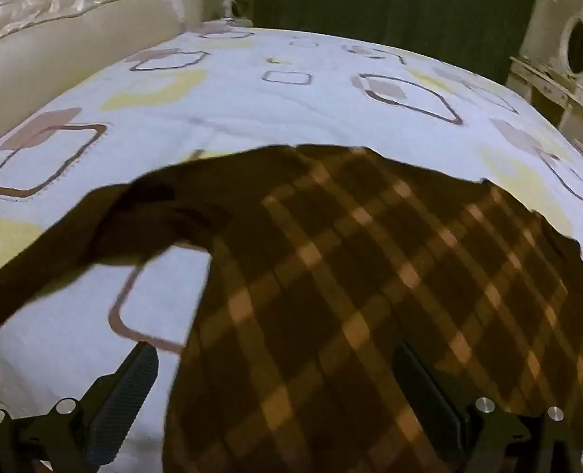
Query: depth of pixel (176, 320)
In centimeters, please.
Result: Close to 21.7 cm.
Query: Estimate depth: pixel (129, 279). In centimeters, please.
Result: Somewhere near 24.3 cm.
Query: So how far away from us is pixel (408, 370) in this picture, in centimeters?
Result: About 9.4 cm.
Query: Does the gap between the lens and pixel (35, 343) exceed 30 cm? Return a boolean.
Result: False
